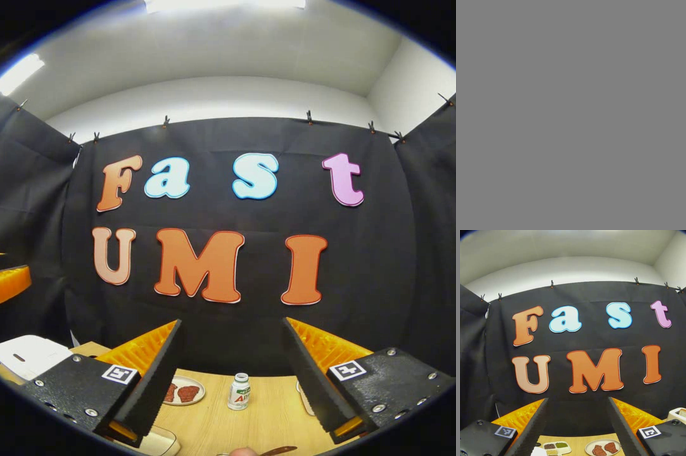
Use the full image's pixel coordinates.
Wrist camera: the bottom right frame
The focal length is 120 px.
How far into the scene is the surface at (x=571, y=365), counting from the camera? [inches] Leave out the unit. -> 30.7
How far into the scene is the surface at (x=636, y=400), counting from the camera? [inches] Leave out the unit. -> 24.9
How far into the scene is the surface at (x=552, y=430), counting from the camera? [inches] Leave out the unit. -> 25.7
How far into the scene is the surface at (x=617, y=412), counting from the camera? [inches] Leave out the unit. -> 3.9
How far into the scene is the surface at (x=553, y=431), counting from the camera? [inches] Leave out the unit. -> 25.5
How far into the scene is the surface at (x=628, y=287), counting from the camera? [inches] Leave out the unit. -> 33.0
